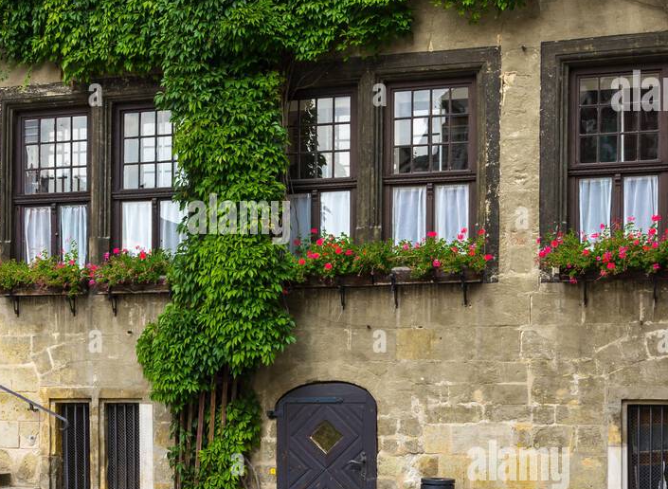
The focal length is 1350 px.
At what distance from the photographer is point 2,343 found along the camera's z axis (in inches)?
561

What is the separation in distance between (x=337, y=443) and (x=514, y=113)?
142 inches

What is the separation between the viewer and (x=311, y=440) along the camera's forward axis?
522 inches

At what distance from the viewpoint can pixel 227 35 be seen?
1305 centimetres

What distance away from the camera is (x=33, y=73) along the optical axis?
1437 centimetres

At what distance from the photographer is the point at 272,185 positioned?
1320cm

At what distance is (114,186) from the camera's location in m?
14.2

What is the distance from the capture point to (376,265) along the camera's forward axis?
12880 millimetres

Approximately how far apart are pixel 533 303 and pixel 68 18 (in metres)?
5.58

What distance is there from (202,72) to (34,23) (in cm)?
207

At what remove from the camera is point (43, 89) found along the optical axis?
14.3 m

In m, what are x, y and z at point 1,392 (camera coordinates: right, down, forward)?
(-3.57, 1.59, 14.24)

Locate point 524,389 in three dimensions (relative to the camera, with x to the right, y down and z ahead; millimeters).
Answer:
(1762, 1342, 12623)

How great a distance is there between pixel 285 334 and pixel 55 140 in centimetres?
358

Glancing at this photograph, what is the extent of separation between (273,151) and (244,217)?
0.71 meters

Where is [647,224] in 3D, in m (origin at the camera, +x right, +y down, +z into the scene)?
(2.89, -0.19, 12.69)

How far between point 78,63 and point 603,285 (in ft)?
19.0

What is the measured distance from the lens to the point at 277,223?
13295mm
